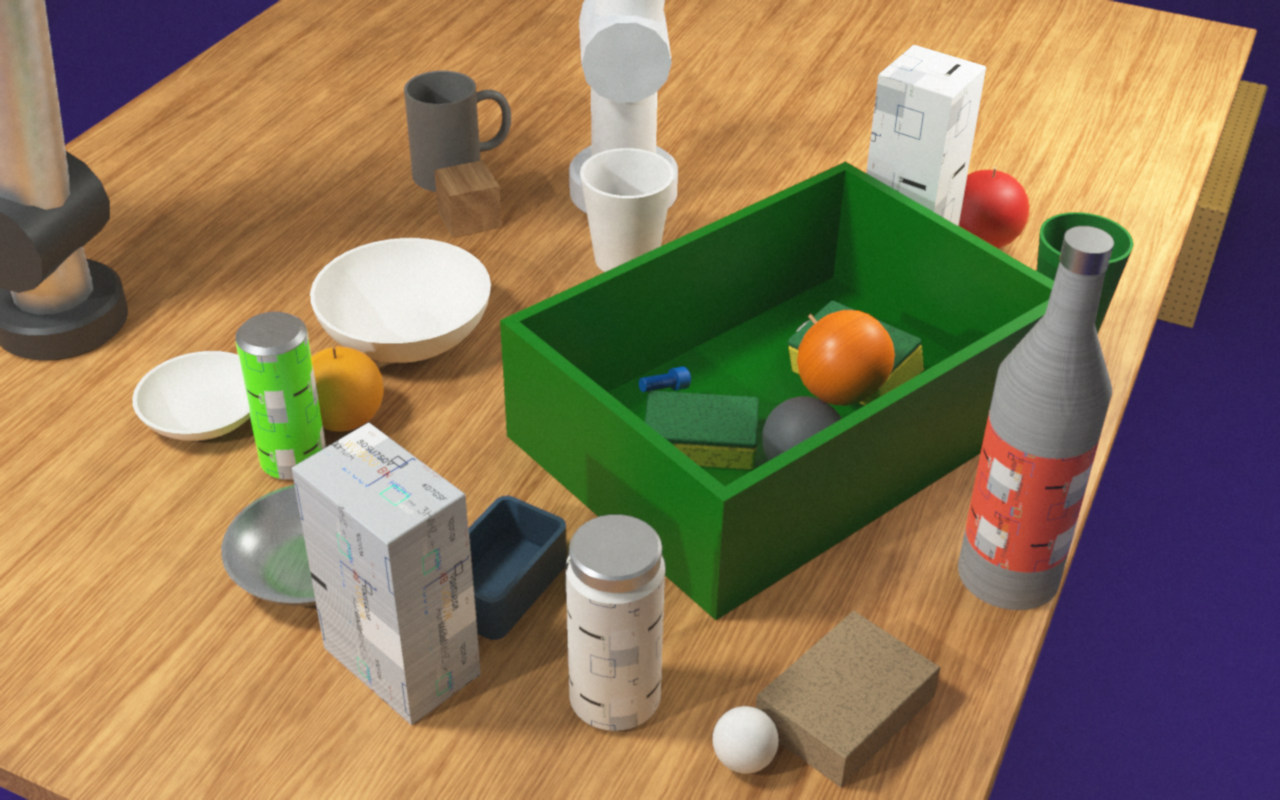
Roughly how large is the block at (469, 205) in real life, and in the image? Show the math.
Physical size ≈ 6.6 cm
Opposite edges: (462, 165), (475, 232)
Size in the image = √((475 - 462)² + (232 - 165)²) = 68 px
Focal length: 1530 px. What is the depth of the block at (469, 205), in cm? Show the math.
Distance = focal length · physical size / size in the image = 1530 · 6.6 / 68 = 148.5 cm
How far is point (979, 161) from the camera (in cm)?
160.9
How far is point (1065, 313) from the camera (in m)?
0.98
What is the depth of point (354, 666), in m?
1.06
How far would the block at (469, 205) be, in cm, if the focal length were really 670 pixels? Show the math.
Distance = focal length · physical size / size in the image = 670 · 6.6 / 68 = 65.0 cm
